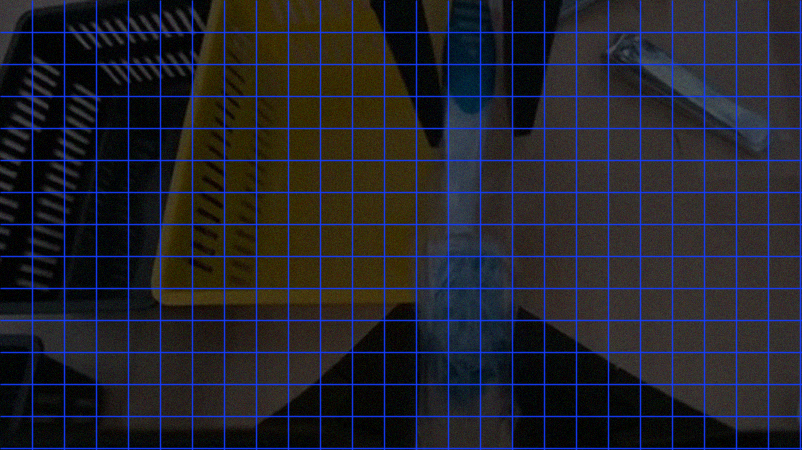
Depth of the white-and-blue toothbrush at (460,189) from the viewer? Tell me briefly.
Looks like 0.109 m.
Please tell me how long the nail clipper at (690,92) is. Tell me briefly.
Somewhere around 0.080 m.
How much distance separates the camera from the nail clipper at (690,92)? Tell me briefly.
Around 0.223 m.
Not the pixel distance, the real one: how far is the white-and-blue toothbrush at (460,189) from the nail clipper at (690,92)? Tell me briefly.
My estimate is 0.167 m.
